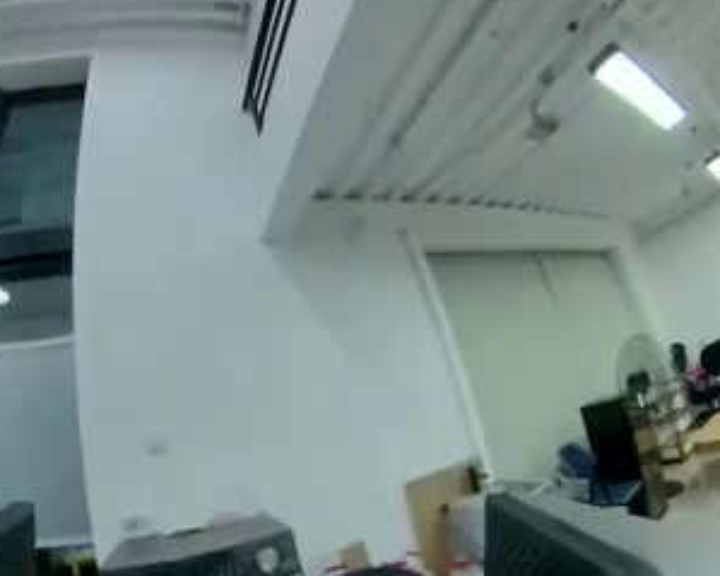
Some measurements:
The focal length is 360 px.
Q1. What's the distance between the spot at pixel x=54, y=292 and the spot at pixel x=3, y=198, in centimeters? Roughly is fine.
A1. approx 92 cm

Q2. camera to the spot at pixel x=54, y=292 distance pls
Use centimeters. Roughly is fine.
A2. The depth is 181 cm.

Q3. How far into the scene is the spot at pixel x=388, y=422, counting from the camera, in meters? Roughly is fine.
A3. Roughly 2.15 m.

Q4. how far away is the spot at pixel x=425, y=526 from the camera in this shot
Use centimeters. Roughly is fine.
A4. I'd say 196 cm.

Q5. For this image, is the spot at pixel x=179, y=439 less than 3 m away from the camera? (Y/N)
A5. Y.

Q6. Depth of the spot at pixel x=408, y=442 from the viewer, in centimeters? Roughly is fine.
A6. Roughly 216 cm from the viewpoint.

